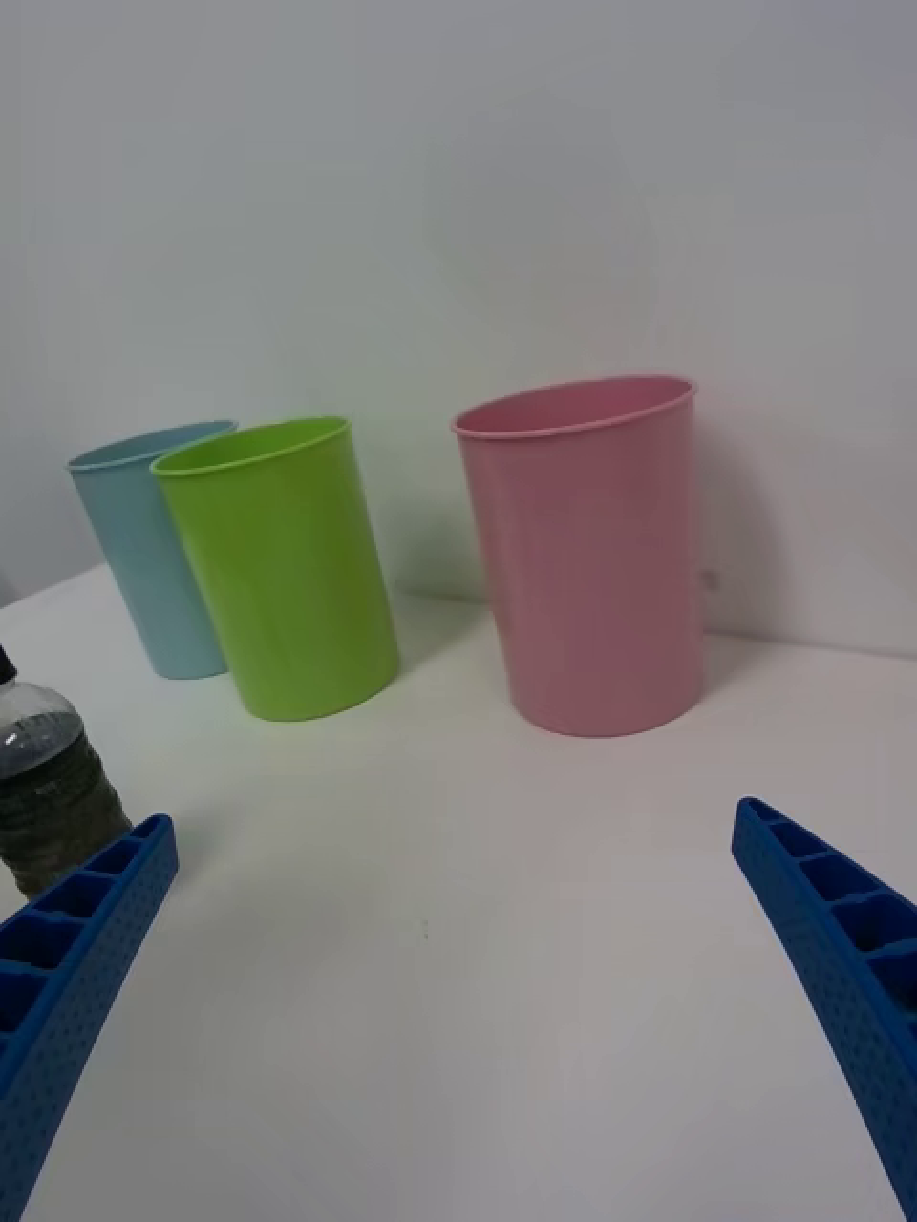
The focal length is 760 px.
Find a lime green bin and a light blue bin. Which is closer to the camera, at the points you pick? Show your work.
Lime green bin: at (281, 548), depth ≈ 57.0 cm
Light blue bin: at (119, 493), depth ≈ 66.2 cm
Depths: 57.0 < 66.2
Answer: lime green bin
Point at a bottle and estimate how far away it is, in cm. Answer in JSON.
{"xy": [56, 799], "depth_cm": 41.0}
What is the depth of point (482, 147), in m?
0.575
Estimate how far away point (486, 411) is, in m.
0.560
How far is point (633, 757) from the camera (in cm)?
51.0
